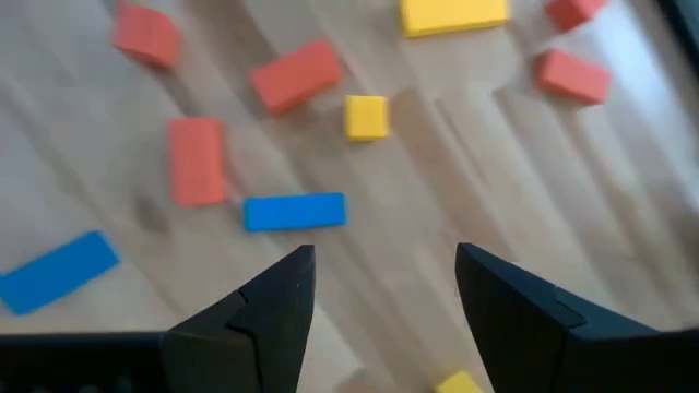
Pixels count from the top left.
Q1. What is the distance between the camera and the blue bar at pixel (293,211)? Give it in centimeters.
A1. 27.4 centimeters

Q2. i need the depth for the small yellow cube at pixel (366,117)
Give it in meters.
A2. 0.264 meters

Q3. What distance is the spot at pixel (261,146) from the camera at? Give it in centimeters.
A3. 28.3 centimeters

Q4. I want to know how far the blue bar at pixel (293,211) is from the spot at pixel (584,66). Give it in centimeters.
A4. 27.9 centimeters

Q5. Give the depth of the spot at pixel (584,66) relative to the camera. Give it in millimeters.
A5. 305 millimeters

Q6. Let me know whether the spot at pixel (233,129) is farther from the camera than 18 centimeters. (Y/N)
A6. Y

